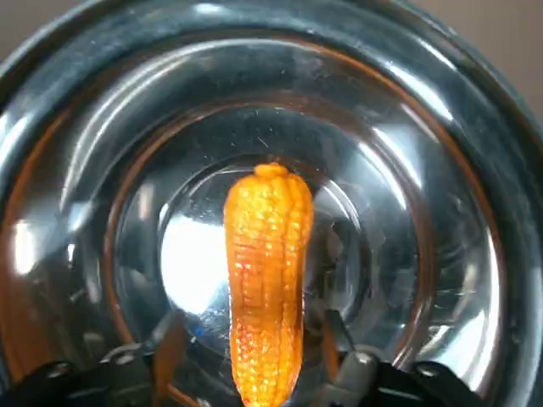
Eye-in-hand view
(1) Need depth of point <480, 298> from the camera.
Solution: about 6.9 inches
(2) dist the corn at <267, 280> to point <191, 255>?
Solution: about 2.4 inches
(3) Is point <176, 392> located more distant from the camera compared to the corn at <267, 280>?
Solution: yes
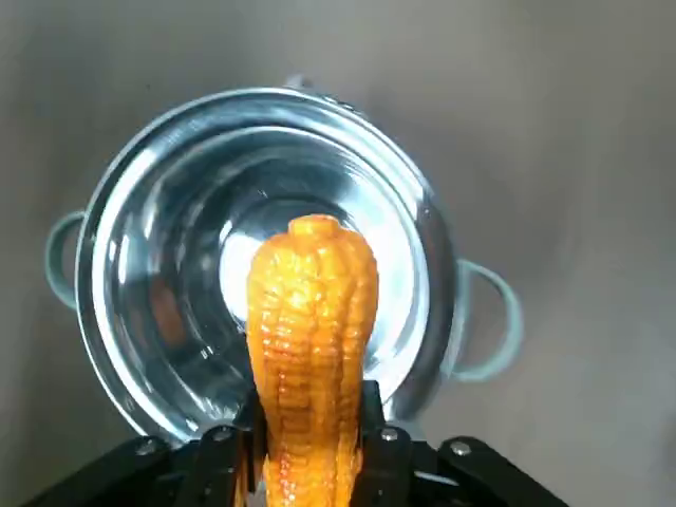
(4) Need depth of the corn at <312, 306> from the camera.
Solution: about 4.4 inches
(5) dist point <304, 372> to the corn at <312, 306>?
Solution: about 0.8 inches
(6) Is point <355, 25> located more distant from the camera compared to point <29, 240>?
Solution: no
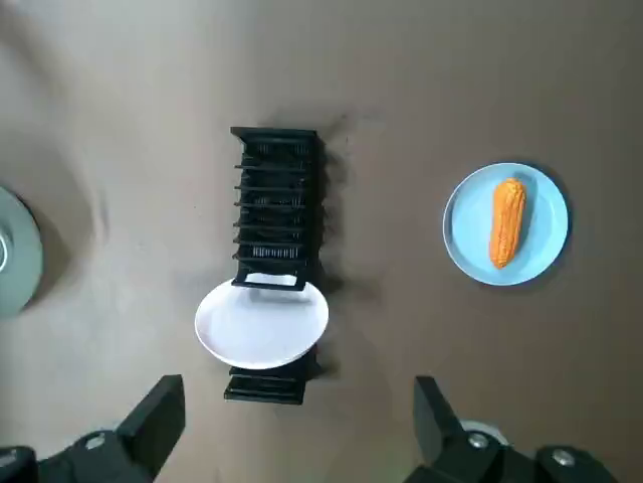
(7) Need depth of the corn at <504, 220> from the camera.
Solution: about 22.1 inches
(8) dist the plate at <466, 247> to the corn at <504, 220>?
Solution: about 2.8 inches
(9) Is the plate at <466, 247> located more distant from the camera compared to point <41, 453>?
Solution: no
